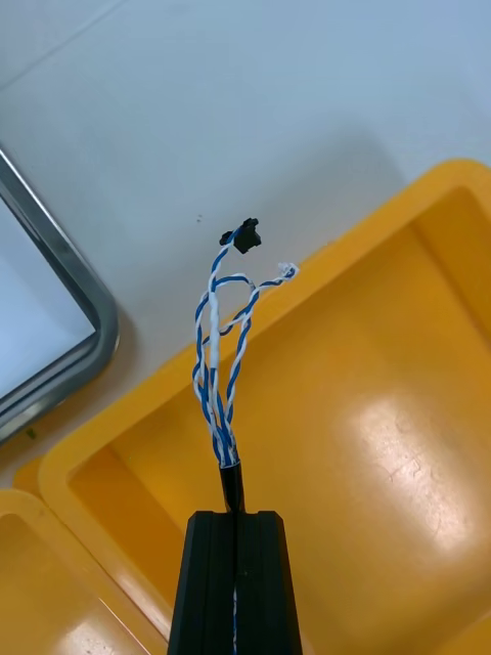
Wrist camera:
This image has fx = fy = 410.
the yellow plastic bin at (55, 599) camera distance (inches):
11.5
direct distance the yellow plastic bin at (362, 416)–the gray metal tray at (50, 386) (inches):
8.5
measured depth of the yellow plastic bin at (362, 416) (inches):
11.6
